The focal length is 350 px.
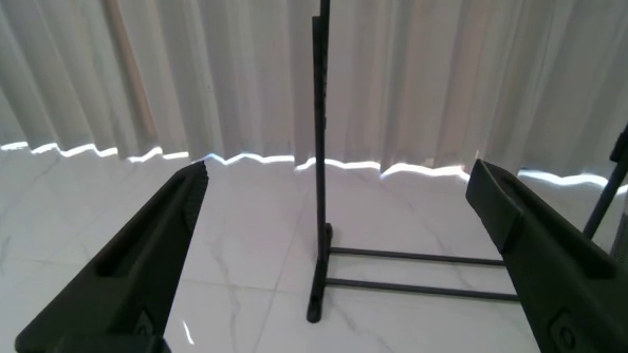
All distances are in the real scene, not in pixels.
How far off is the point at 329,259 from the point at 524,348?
22.57 inches

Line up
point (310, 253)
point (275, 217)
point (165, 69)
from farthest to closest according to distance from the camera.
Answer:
point (165, 69) → point (275, 217) → point (310, 253)

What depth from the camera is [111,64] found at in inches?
58.21

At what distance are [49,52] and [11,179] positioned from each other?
60.1 cm

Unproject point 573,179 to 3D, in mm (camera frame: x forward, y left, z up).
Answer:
(1461, -1113, -11)

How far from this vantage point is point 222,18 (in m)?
1.335

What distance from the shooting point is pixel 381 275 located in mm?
1063

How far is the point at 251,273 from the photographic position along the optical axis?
42.32 inches

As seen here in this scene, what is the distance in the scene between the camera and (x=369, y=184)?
1497mm

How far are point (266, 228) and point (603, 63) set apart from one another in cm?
136.9

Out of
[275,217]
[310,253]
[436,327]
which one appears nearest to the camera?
[436,327]

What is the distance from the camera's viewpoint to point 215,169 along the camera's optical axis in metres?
1.581

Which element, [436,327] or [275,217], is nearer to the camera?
[436,327]

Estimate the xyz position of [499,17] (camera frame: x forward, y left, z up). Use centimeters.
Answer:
(122.7, -66.5, 57.0)

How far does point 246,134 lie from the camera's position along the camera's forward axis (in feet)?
5.260

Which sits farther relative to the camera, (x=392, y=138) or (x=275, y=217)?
(x=392, y=138)

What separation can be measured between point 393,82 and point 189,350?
3.816ft

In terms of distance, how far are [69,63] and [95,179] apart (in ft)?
1.750

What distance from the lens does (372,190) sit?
4.788 ft

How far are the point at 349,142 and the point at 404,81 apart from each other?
1.133 ft

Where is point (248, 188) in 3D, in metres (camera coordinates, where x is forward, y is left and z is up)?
(1.471, 0.277, -0.053)

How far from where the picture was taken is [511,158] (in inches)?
57.05
